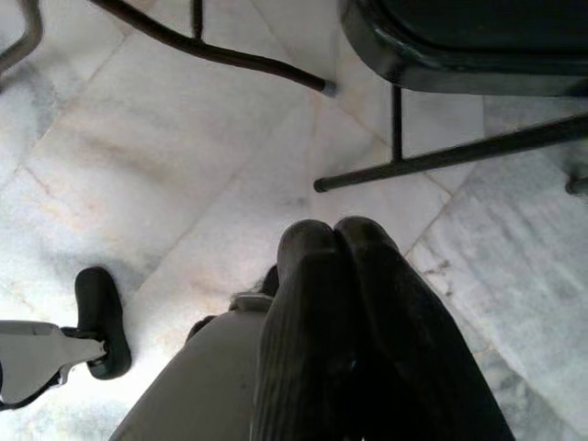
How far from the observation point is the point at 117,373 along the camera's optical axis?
62.1 centimetres

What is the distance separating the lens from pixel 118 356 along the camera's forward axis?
0.623 meters

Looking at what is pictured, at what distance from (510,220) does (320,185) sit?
0.340 m

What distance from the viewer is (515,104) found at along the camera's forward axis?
65.2 centimetres

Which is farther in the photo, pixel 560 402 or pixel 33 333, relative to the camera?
pixel 560 402

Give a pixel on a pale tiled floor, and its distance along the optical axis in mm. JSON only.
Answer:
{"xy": [138, 138], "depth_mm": 658}

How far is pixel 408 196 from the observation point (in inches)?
25.57

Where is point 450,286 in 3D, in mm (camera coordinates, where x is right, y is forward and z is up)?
(273, 646, -123)

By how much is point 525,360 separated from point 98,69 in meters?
0.915

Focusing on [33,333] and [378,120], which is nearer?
[33,333]

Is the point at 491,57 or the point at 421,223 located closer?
the point at 491,57

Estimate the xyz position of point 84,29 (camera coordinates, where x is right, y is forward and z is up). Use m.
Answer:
(-0.380, 0.667, 0.337)

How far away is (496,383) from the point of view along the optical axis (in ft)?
2.105

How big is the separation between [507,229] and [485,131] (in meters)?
0.176

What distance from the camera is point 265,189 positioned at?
25.57 inches

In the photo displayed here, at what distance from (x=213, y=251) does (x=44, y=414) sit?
0.418m

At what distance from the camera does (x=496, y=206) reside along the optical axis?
64.8 centimetres

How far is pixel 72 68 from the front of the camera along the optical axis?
0.667 m
